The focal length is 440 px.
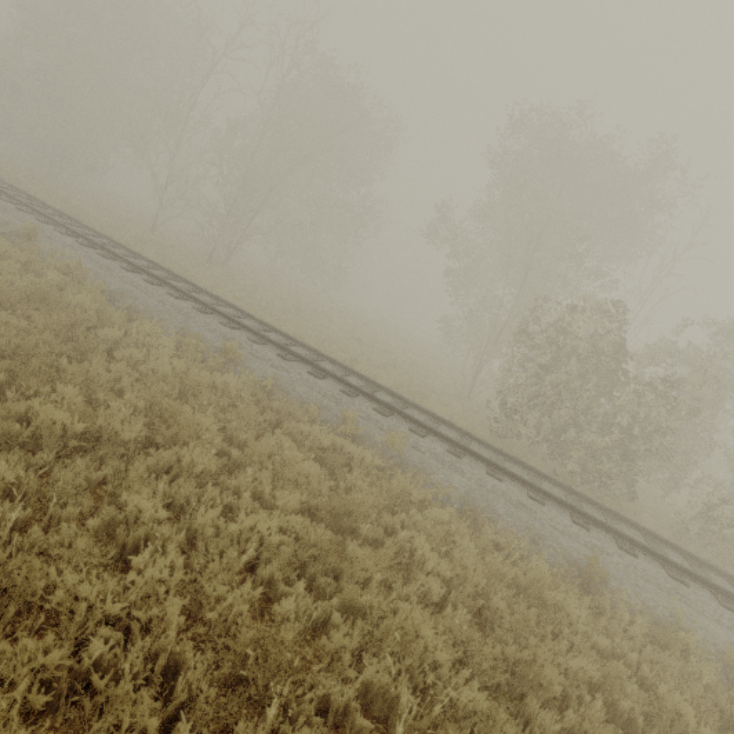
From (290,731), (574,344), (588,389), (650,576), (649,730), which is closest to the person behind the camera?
(290,731)

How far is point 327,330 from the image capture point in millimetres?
22472

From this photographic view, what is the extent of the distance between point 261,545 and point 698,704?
5924mm

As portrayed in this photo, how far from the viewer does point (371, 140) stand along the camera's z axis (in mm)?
33698

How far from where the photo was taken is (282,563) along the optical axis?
4895mm

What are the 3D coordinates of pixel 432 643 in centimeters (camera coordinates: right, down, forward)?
(64, 267, 430)

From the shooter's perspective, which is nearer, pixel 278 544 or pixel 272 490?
pixel 278 544

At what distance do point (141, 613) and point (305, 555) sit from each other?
182cm

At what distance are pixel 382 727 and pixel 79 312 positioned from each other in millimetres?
8563

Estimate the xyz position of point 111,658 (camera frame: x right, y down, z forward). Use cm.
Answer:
(-186, 213, 334)

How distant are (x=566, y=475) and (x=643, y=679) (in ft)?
25.5

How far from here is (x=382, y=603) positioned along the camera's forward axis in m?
5.00

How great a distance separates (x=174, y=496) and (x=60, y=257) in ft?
33.7

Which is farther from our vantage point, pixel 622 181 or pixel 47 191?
pixel 47 191

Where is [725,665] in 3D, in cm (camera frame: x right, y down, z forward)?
(576, 479, 695)

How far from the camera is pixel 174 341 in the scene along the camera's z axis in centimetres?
961

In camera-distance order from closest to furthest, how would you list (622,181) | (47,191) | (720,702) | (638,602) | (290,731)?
(290,731) < (720,702) < (638,602) < (622,181) < (47,191)

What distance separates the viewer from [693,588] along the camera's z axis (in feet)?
28.2

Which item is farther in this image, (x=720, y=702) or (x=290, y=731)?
(x=720, y=702)

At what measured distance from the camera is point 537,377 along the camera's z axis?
14322mm

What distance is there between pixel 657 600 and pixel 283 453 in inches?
279

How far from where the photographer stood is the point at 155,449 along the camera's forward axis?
227 inches

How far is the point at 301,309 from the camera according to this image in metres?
23.9
